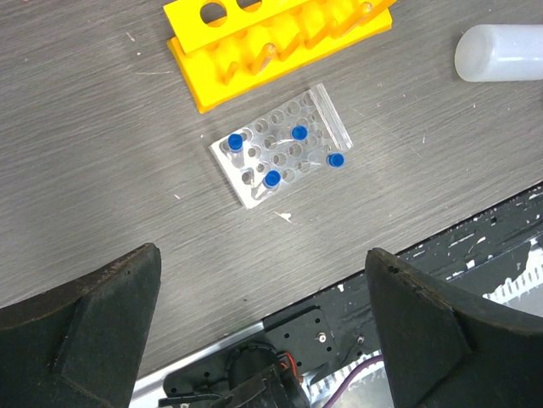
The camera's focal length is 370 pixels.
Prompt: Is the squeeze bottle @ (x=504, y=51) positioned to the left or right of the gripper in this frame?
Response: Hmm, right.

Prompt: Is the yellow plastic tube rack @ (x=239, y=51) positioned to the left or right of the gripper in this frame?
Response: Hmm, left.

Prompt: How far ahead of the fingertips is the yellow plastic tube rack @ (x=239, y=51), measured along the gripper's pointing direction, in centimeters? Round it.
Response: About 28 centimeters.

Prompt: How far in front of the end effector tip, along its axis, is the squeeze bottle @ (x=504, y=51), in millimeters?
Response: 286 millimeters along the approach axis.

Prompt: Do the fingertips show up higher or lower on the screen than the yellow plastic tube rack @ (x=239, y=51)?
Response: In the picture, the fingertips appear lower than the yellow plastic tube rack @ (x=239, y=51).

